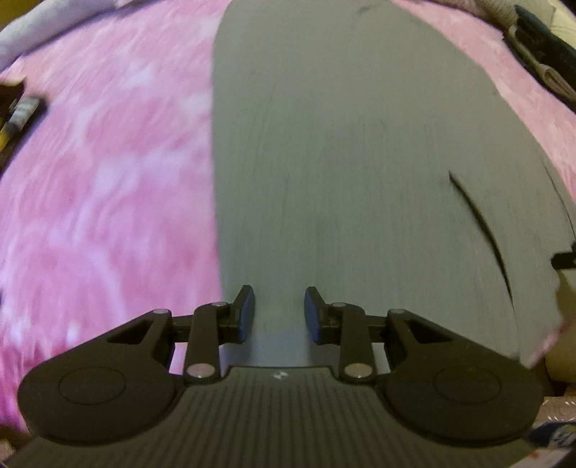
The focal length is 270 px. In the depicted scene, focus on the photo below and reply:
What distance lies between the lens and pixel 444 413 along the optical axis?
0.130ft

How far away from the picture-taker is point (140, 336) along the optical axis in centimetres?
7.9

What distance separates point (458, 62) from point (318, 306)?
1.172 feet

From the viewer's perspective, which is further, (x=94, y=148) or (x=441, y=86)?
(x=441, y=86)

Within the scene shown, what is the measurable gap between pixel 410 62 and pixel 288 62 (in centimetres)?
13.7

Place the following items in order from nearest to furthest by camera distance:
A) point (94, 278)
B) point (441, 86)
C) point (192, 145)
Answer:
1. point (94, 278)
2. point (192, 145)
3. point (441, 86)

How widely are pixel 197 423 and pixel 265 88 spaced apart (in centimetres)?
21.0

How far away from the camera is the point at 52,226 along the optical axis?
0.14 meters

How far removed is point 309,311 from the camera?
11.9cm

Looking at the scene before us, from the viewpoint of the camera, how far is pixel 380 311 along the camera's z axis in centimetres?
13.4

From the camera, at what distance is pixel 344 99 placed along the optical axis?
0.19 m

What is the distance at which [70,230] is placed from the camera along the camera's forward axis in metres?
0.14

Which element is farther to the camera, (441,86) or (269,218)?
(441,86)

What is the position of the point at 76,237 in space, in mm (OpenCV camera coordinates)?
(-138, 4, 142)

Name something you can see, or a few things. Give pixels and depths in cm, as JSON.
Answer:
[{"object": "pink bed", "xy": [108, 180], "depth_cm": 15.9}]

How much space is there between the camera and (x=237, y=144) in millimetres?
166

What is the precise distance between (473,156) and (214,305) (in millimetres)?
221

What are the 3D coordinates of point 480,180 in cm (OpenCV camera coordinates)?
(15.9, -4.1, 16.7)
